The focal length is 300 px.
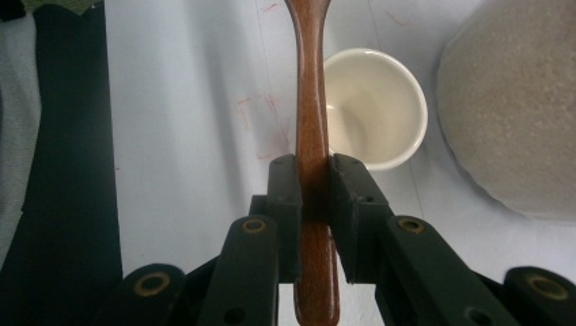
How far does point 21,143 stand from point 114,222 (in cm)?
15.6

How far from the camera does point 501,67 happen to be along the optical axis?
14.9cm

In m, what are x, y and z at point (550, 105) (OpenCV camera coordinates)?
(0.116, -0.025, 0.129)

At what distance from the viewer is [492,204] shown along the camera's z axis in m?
0.218

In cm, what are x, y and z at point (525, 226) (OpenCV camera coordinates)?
(17.7, 4.8, 21.8)

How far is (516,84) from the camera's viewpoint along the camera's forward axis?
142mm

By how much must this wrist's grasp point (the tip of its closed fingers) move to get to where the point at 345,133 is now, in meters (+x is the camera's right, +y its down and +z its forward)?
(0.032, -0.027, 0.096)

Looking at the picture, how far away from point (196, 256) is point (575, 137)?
7.96 inches

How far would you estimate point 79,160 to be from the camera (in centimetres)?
24.3

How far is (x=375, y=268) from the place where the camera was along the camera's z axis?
0.227ft

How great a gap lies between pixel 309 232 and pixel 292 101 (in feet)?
0.473

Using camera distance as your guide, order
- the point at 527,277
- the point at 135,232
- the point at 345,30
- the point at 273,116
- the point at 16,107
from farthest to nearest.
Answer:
the point at 16,107
the point at 345,30
the point at 273,116
the point at 135,232
the point at 527,277

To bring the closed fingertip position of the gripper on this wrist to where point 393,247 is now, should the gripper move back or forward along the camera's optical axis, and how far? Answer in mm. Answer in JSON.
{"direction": "back", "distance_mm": 54}

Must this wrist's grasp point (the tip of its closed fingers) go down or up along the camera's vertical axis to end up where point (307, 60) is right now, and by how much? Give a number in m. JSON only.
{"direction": "up", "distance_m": 0.037}

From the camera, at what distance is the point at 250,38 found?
0.718ft

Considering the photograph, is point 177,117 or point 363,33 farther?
point 363,33

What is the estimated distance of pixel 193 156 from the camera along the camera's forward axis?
19.7cm

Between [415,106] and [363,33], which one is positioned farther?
[363,33]

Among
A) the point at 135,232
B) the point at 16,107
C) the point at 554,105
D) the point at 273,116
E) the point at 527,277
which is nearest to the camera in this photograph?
the point at 527,277

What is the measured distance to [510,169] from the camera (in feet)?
0.538

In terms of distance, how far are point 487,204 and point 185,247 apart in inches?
8.51

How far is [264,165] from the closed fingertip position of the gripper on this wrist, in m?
0.093

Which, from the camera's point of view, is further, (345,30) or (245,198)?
(345,30)

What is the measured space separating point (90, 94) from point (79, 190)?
89 millimetres

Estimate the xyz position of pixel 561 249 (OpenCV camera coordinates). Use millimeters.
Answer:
(204, 65, 219)

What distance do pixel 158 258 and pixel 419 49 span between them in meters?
0.246

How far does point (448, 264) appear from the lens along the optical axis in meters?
0.052
